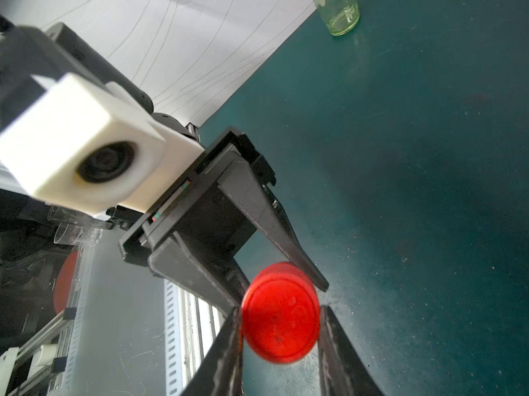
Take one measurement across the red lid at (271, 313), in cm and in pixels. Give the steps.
Actual size ≈ 3.1 cm
Edge pixels: (241, 313), (320, 313)
Size in pixels = 320 - 241 = 79 px
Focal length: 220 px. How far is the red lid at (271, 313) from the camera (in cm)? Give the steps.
Depth = focal length × actual size / size in pixels = 220 × 3.1 / 79 = 8.6 cm
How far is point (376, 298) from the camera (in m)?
0.25
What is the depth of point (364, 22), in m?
0.42
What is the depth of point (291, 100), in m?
0.45
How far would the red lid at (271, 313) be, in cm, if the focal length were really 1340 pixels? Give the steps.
Depth = focal length × actual size / size in pixels = 1340 × 3.1 / 79 = 52.6 cm
